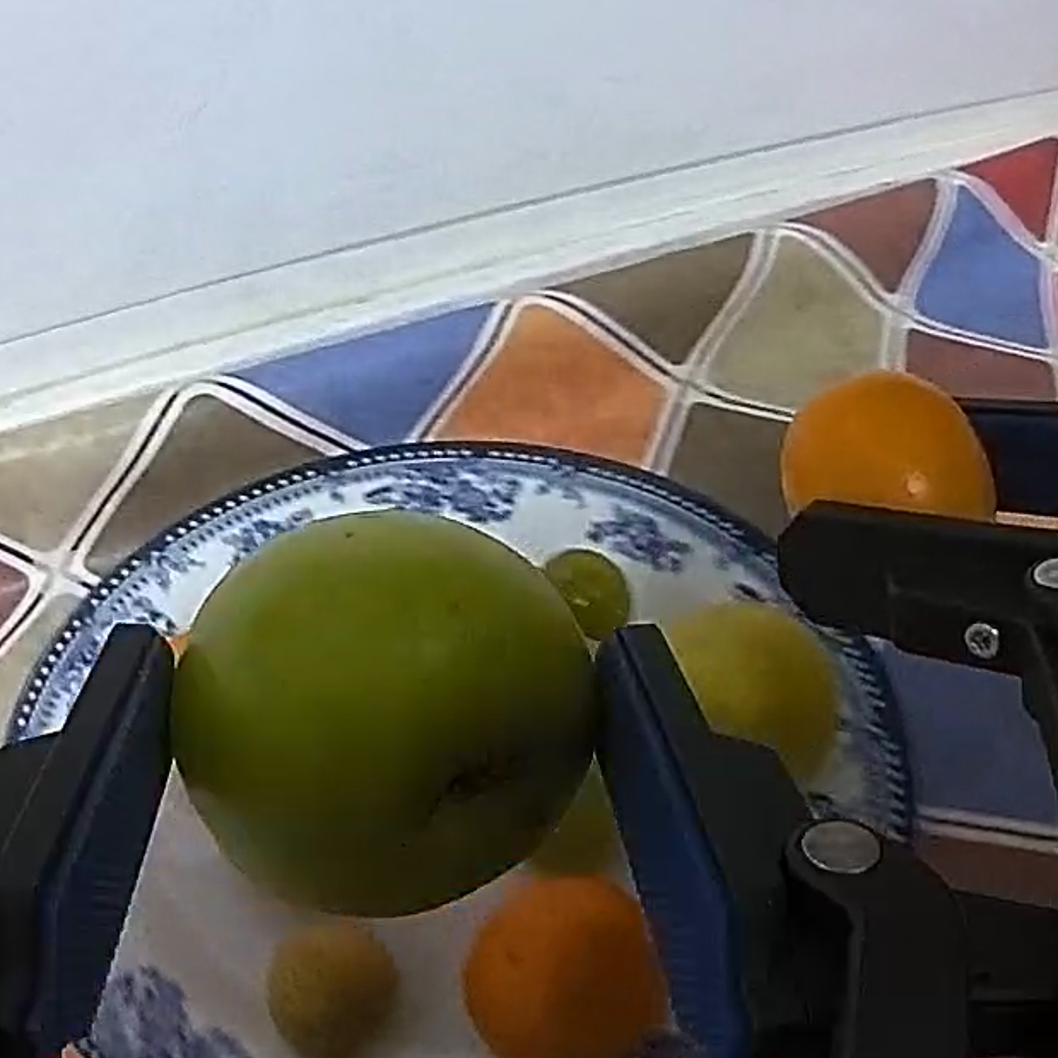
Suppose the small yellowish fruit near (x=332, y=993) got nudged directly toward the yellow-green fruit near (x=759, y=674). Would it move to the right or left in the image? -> right
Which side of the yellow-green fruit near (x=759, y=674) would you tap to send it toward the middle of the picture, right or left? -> right
